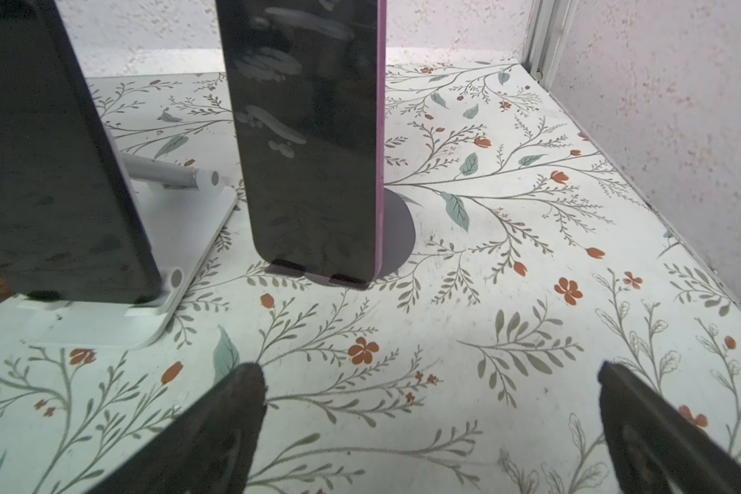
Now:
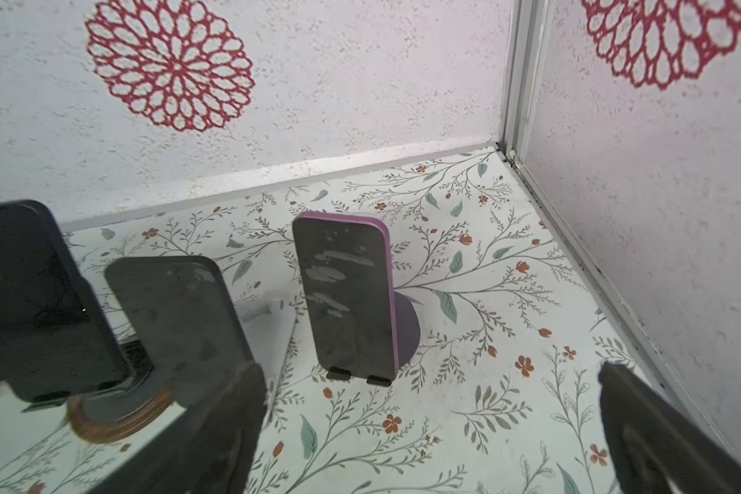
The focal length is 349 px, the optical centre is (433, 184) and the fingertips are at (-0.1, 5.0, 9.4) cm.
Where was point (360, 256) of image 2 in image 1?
[328, 17]
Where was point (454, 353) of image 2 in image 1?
[464, 267]
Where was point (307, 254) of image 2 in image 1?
[237, 21]
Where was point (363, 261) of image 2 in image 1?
[333, 30]
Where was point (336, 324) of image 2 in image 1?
[285, 176]
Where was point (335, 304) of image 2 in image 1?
[283, 130]
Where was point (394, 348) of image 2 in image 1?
[378, 243]
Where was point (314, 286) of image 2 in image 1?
[248, 91]
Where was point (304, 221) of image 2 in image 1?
out of view
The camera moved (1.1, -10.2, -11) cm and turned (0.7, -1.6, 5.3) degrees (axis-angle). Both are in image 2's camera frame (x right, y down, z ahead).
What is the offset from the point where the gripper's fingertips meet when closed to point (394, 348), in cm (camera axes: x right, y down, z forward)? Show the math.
Same point in image 1: (378, 243)
Lens distortion: small
With the camera's turn undone = (378, 243) rotated by (-0.7, 1.6, -5.3) degrees = (394, 252)
Parallax in y = 252 − 348 = -96 px
Pixels from centre = 252 − 184 = 68 px
Depth = (focal length × move down − pixels from centre × move ahead) ÷ parallax = (349 × (-10.2) − 68 × (-11)) ÷ (-96) = (-3559.8 − (-748)) ÷ (-96) = -2811.8 ÷ (-96) = 29.3 cm
Right of the camera ≈ -3.2 cm
Down from the camera ≈ 12.9 cm
Offset = (right, down, depth) − fingertips = (-3.2, 12.9, 29.3) − (-0.1, 5.0, 9.4) = (-3.1, 7.9, 19.9) cm
Would the fingertips close on that exact spot? no
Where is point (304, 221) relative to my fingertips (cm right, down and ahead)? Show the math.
Same point in image 1: out of view, so can't triangulate
Estimated depth ≈ 24.3 cm
Right of the camera ≈ -9.0 cm
Down from the camera ≈ 2.4 cm
Offset = (right, down, depth) − fingertips = (-9.0, 2.4, 24.3) − (-0.1, 5.0, 9.4) = (-8.9, -2.6, 14.9) cm
Would the fingertips close on that exact spot? no
